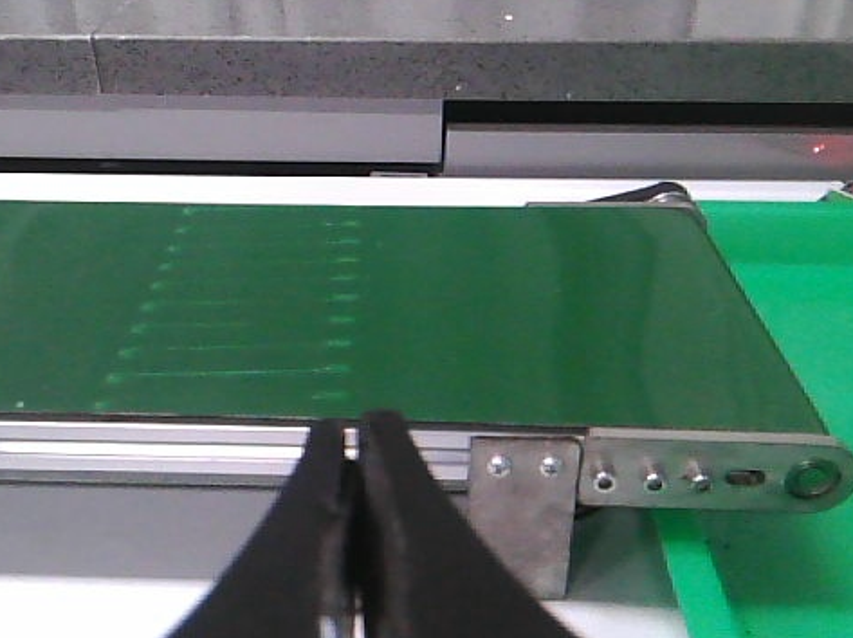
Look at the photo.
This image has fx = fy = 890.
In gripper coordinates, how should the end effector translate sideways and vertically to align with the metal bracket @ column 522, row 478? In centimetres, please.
5.0 to the right and 9.6 down
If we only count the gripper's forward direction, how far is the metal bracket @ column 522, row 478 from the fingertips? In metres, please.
0.137
